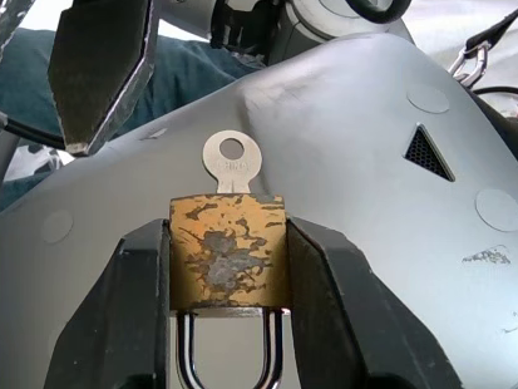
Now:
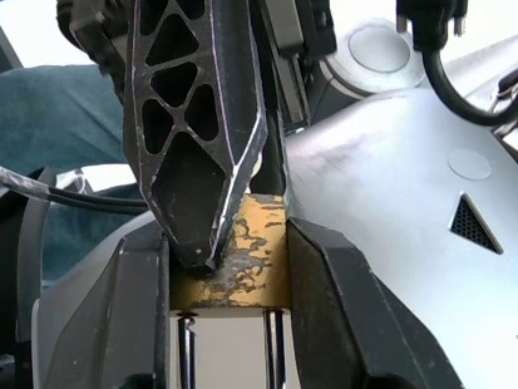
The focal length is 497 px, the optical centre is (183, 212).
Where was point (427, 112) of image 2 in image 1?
[389, 51]
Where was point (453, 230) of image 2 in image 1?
[407, 158]
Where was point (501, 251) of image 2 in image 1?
[453, 179]
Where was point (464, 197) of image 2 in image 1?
[421, 128]
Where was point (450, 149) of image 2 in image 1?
[410, 84]
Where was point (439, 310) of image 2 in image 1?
[387, 233]
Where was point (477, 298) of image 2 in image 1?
[426, 222]
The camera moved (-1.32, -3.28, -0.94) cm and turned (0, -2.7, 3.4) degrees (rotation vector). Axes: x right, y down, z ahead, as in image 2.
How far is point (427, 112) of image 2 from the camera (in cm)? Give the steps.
Match in image 1: (389, 51)
Lens distortion: small
With the camera's turn undone = (389, 51) rotated by (0, 2.7, -3.4) degrees = (407, 35)
Shift in y = 35 − 112 = -77 px
Pixels from centre = 35 − 212 = -177 px
Depth = (focal length × move down − pixels from centre × move ahead) ÷ shift = (497 × (-3.28) − (-177) × (-0.94)) ÷ (-77) = (-1630.16 − 166.38) ÷ (-77) = -1796.54 ÷ (-77) = 23.3 cm
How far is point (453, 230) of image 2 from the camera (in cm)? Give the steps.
Match in image 1: (407, 158)
Lens distortion: small
With the camera's turn undone = (407, 158) rotated by (0, 2.7, -3.4) degrees = (432, 143)
Shift in y = 143 − 230 = -87 px
Pixels from centre = 143 − 212 = -69 px
Depth = (focal length × move down − pixels from centre × move ahead) ÷ shift = (497 × (-3.28) − (-69) × (-0.94)) ÷ (-87) = (-1630.16 − 64.86) ÷ (-87) = -1695.02 ÷ (-87) = 19.5 cm
